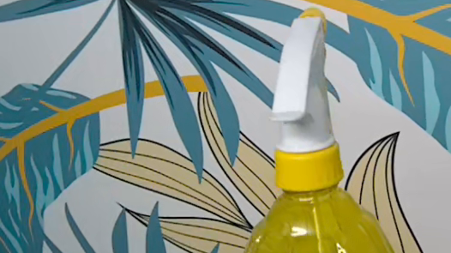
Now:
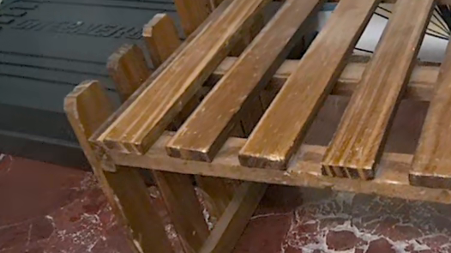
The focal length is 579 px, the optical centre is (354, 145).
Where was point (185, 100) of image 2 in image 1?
out of view
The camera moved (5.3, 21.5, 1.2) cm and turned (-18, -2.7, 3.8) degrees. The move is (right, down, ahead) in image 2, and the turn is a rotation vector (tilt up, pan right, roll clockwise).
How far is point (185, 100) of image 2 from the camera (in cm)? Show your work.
Match in image 1: out of view, so can't triangulate
Depth by eye ≈ 33.3 cm
